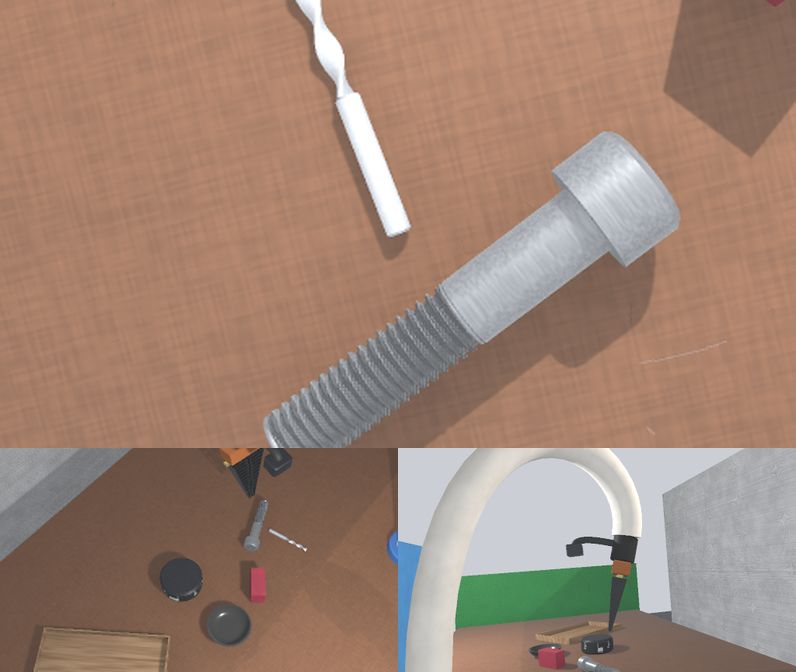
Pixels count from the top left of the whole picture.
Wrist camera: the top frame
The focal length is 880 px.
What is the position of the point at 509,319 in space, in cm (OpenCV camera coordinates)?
(2.8, 2.4, 22.1)

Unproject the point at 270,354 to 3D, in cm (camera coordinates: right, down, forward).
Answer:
(-3.6, 3.7, 25.0)

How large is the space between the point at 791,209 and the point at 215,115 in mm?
160

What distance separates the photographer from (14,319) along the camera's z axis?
25.7cm

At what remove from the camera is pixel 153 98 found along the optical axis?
25.1 cm

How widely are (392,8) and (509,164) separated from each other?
5.3 cm

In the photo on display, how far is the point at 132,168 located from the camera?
0.828 ft

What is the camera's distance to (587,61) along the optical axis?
23.8cm

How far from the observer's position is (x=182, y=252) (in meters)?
0.25

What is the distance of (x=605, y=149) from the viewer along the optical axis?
0.21 metres

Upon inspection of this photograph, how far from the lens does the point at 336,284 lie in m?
0.25

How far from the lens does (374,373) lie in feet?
0.74

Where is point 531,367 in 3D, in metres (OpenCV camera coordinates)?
(0.037, 0.040, 0.242)

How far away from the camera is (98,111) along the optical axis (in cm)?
25.3

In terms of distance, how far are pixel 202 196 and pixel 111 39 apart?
5.1cm
